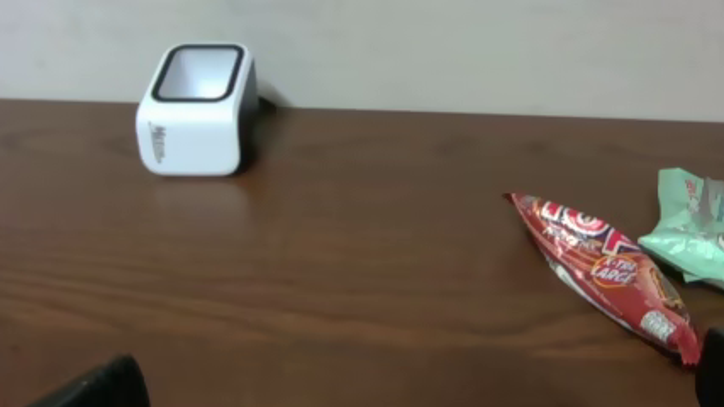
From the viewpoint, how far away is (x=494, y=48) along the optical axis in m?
0.558

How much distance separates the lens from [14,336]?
13.61 inches

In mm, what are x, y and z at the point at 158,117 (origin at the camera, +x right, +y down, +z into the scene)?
(-170, -73, 476)

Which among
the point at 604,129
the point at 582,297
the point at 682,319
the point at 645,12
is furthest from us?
the point at 604,129

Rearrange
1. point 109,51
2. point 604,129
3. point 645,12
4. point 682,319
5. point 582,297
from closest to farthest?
point 682,319
point 582,297
point 645,12
point 604,129
point 109,51

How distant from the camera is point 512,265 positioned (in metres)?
0.379

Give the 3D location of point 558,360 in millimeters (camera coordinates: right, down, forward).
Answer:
(112, 89, 305)

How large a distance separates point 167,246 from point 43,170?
0.634 feet

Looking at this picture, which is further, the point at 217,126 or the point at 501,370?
the point at 217,126

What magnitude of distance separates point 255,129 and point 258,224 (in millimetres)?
181

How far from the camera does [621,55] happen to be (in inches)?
21.29

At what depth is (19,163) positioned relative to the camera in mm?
538

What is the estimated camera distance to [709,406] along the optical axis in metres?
0.086

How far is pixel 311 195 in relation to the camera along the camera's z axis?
0.468 meters

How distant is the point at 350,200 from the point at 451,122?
18.5 centimetres

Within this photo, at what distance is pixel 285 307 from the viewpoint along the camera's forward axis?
35.5 centimetres

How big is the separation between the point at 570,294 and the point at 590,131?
26.7 centimetres

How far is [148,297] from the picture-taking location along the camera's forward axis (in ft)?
1.211

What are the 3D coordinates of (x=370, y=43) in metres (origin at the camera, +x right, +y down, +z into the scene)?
(0.010, -0.169, 0.576)

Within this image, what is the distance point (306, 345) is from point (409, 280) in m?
0.084

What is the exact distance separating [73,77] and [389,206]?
43.1 centimetres

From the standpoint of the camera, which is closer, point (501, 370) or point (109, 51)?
point (501, 370)

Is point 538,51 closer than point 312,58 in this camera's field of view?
Yes
